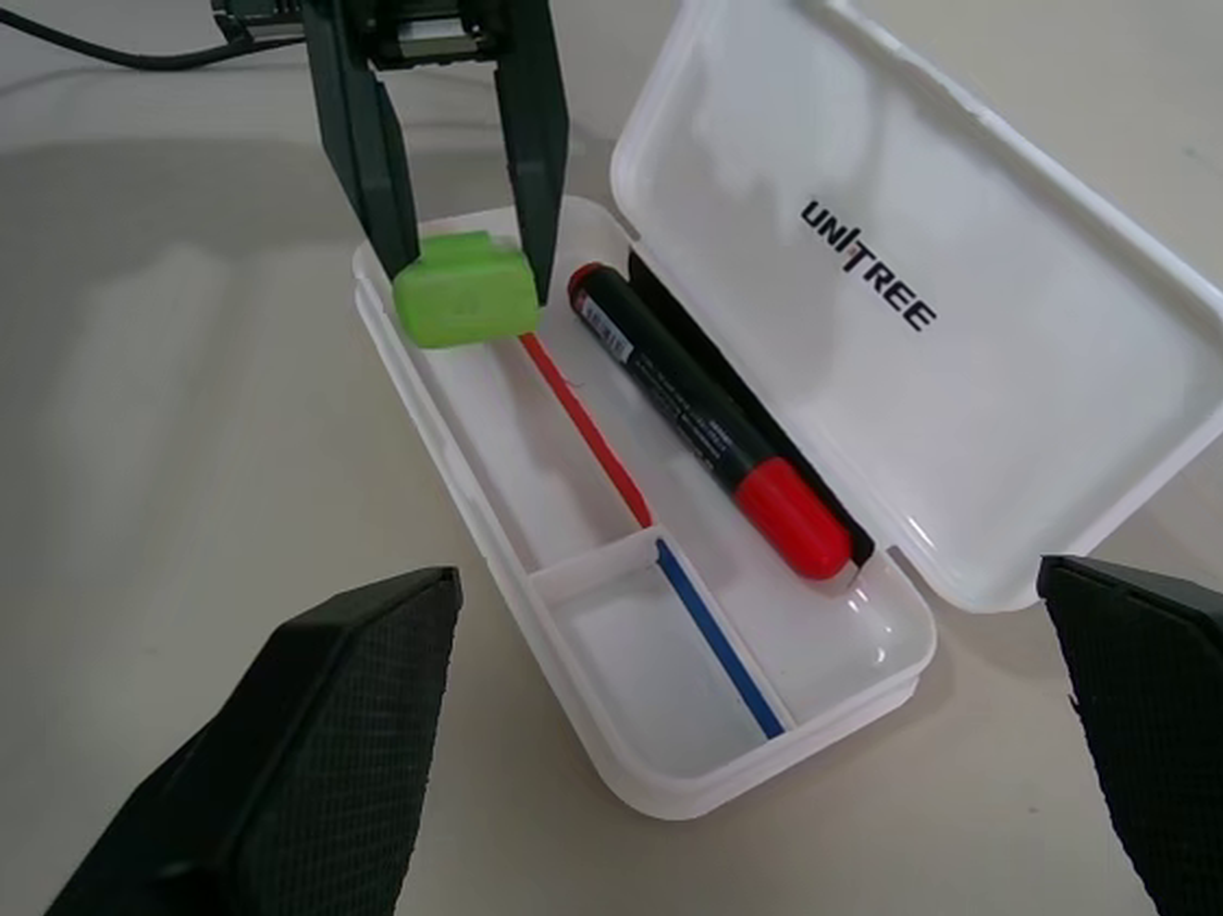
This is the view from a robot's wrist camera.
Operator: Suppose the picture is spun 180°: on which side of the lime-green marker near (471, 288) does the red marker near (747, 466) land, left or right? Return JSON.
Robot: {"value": "left"}
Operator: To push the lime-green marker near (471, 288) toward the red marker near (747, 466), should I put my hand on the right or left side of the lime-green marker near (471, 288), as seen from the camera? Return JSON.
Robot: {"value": "left"}
